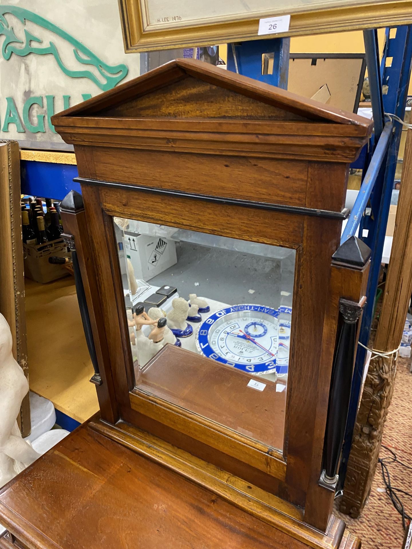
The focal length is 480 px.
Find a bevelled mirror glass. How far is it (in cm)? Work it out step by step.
Location: (211, 322)
Edge pixels: (151, 224), (281, 446)
Span in the image = √((281 - 151)² + (446 - 224)²) = 257 px
Real span ≈ 43.0 cm
Depth = focal length × real span / span in the image = 480 × 43.0 / 257 = 80.3 cm
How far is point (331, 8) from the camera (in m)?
0.619
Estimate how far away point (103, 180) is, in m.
0.707
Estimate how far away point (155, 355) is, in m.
0.875
